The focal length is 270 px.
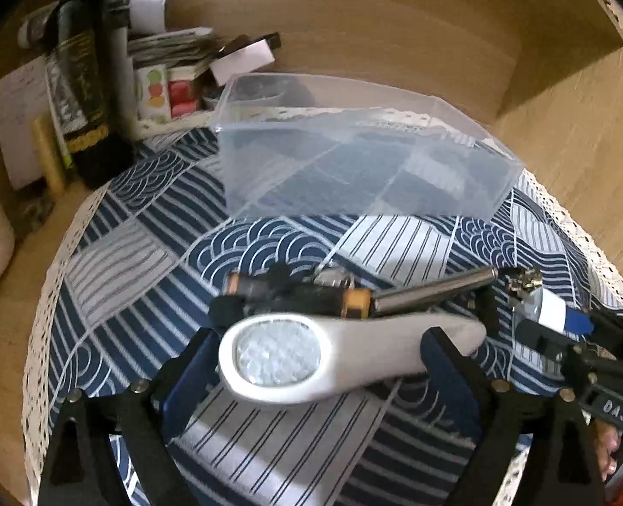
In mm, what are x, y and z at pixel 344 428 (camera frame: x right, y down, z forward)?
(14, 80, 101)

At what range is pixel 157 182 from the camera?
197 mm

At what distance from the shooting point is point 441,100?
26.6 centimetres

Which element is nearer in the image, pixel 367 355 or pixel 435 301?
pixel 367 355

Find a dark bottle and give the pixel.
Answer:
[83,91]

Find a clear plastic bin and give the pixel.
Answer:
[355, 151]

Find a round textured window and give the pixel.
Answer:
(278, 352)

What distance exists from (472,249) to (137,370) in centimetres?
25.2

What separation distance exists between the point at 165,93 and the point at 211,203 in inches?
6.36

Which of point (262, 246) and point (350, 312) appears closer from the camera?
point (350, 312)

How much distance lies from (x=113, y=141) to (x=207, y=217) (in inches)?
5.99

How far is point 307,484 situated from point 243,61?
0.36 m

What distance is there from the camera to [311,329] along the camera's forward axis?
0.10 meters

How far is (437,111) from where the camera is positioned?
0.28 metres

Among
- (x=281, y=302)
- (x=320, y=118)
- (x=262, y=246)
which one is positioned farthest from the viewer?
(x=320, y=118)

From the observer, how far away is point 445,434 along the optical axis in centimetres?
9.9

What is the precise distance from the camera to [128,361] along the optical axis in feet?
0.35

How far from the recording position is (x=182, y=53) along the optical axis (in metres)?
0.19

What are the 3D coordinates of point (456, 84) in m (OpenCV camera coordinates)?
(0.248, -0.294, 0.340)

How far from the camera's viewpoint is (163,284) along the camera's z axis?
14.0cm
